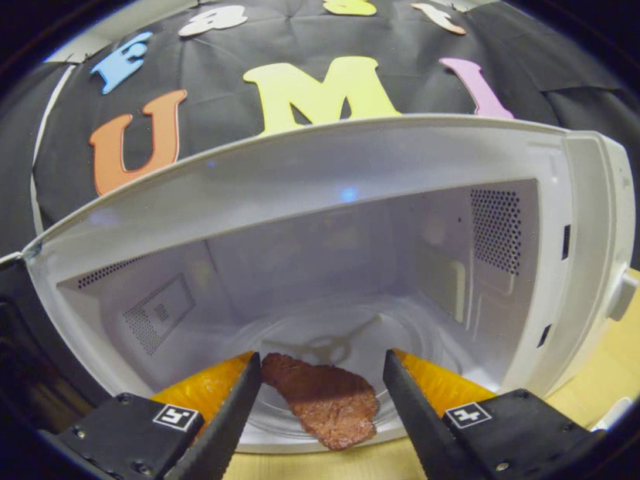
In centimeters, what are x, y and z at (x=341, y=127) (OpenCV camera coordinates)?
(0.7, -4.2, 7.3)

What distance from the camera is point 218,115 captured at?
0.495 meters

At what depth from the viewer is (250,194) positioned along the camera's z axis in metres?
0.077

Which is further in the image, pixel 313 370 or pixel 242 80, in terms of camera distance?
pixel 242 80

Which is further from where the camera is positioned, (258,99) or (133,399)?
(258,99)

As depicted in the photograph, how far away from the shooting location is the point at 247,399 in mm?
103

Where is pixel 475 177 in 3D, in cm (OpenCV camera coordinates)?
(6.1, -2.9, 7.9)

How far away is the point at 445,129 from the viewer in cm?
7.4

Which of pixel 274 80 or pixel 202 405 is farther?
pixel 274 80

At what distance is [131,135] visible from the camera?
17.82 inches

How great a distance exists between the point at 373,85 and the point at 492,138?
0.613m

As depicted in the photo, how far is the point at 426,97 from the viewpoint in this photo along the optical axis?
0.515 m

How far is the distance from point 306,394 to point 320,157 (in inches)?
8.09

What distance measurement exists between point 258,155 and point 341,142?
2.7 centimetres

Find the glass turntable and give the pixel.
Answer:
(402,323)

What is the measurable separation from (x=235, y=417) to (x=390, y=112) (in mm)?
679

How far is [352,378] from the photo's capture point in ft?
0.610

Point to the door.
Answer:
[1,323]

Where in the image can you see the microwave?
[587,231]

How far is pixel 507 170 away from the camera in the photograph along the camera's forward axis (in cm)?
7.9
